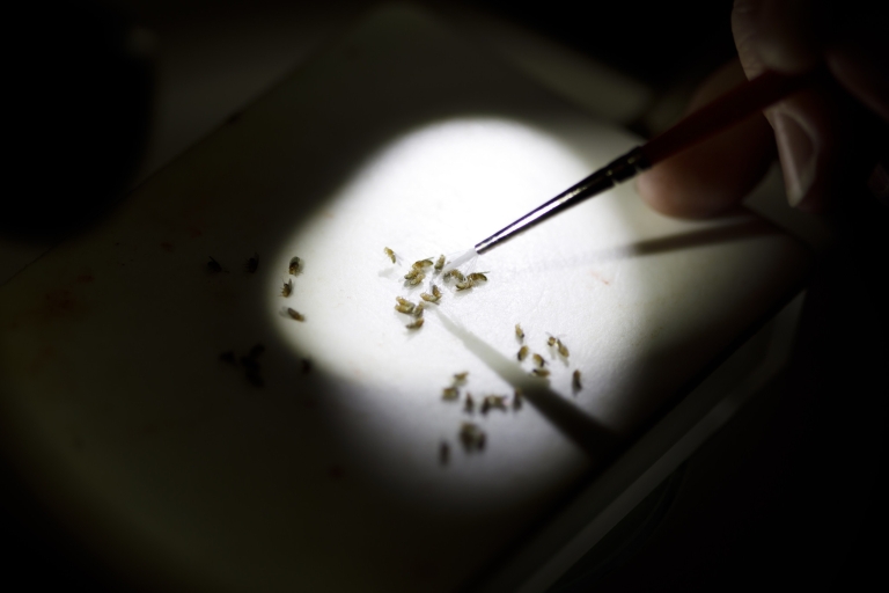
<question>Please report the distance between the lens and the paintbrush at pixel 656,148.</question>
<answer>Approximately 0.121 m.</answer>
